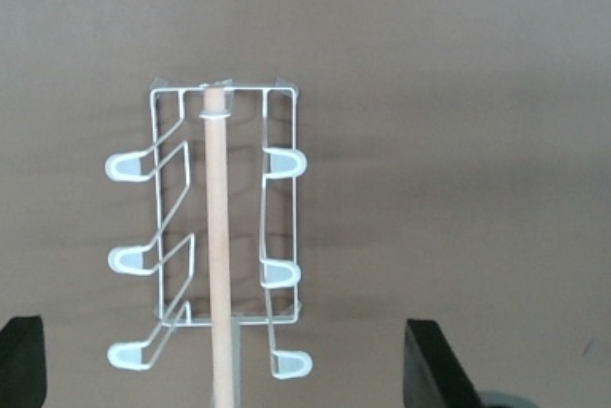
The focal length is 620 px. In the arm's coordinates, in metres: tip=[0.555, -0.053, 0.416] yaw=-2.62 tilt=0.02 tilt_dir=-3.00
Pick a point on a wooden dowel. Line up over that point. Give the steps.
Wooden dowel: pixel (217, 184)
Spot straight below the gripper: (243, 147)
Gap right in the image ≈ -0.016 m
Gap up in the image ≈ 0.000 m
Image right, in the arm's axes = (cos(yaw), sin(yaw)) = (cos(-2.62), sin(-2.62)) = (-0.867, -0.498)
Image up, in the arm's axes = (-sin(yaw), cos(yaw)) = (0.498, -0.867)
Move = gap right · image right + gap up · image up = -0.016 · (-0.867, -0.498) + 0.000 · (0.498, -0.867) = (0.014, 0.008) m
Target = tip + move = (0.555, -0.053) + (0.014, 0.008) = (0.569, -0.045) m
Length of the move = √(0.014² + 0.008²) = 0.016 m
Lined up to begin with (within 0.02 m)? 0.016 < 0.02, so yes
